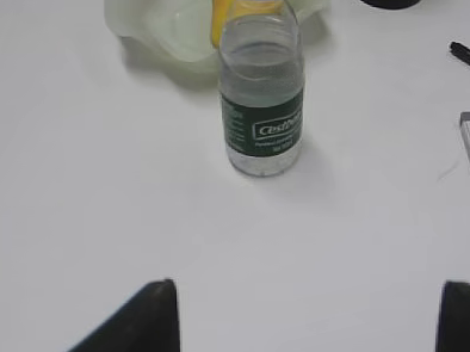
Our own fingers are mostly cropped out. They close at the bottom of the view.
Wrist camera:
1. What's the remaining forward stroke to the bottle?
(A) 10.6 in (B) 3.1 in (C) 5.8 in
A
2. How far must the arm move sideways so the gripper is aligned with the bottle?
(A) 1.0 in to the left (B) 1.0 in to the right
A
